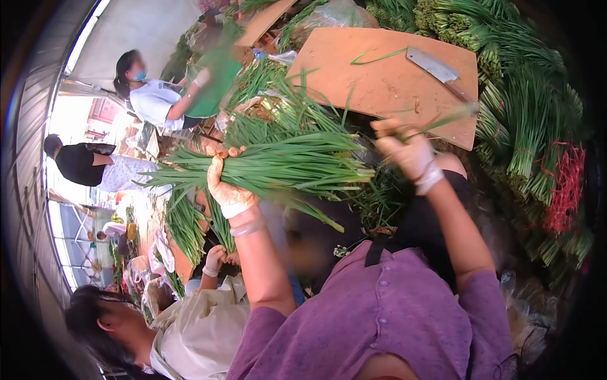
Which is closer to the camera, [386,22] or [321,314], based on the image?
[321,314]

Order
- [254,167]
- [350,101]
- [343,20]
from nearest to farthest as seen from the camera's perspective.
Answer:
1. [254,167]
2. [350,101]
3. [343,20]

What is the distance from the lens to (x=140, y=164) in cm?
111.3

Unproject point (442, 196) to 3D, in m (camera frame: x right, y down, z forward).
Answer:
(0.215, 0.018, 0.246)

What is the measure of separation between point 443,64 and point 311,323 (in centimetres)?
72.5

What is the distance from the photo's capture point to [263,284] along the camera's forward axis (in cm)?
31.6

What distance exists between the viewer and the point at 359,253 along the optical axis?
1.348 feet

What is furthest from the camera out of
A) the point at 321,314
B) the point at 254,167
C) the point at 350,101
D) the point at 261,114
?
the point at 261,114

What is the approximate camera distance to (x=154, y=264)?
975 mm

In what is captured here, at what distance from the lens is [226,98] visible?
97.7cm

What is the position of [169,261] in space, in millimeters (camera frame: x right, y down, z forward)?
(-799, 456, 888)

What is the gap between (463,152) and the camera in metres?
0.650

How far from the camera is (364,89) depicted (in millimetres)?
522

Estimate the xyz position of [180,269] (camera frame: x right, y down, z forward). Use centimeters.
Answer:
(-68.4, 47.1, 84.1)

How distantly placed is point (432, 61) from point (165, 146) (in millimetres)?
2452

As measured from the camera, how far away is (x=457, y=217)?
238 mm

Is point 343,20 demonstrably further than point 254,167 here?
Yes

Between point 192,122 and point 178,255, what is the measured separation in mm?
844

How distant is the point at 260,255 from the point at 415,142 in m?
0.326

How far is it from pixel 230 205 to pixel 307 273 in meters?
0.456

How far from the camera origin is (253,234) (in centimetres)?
32.6

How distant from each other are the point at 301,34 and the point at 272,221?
1043 millimetres
